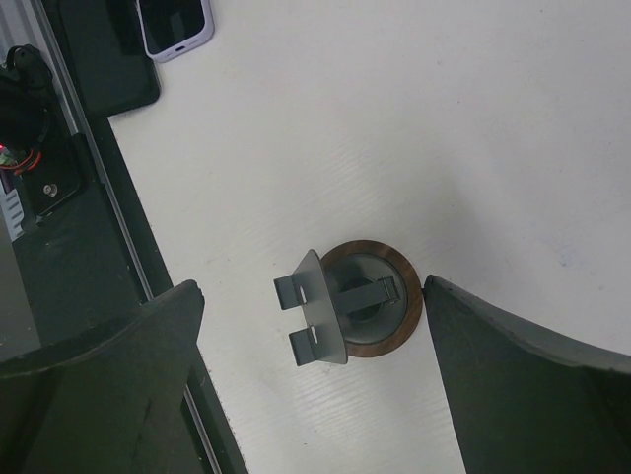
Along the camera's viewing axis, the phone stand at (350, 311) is 28.4 cm out.
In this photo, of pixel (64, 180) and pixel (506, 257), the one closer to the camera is pixel (506, 257).
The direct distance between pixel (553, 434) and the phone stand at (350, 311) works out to 21.6 cm.
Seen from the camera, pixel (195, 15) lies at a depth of 37.6 cm.
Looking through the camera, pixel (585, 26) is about 28.9 cm away.
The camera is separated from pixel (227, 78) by 37.3 cm.
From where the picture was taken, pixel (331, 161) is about 33.5 cm away.
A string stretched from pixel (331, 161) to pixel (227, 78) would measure 13.9 cm.
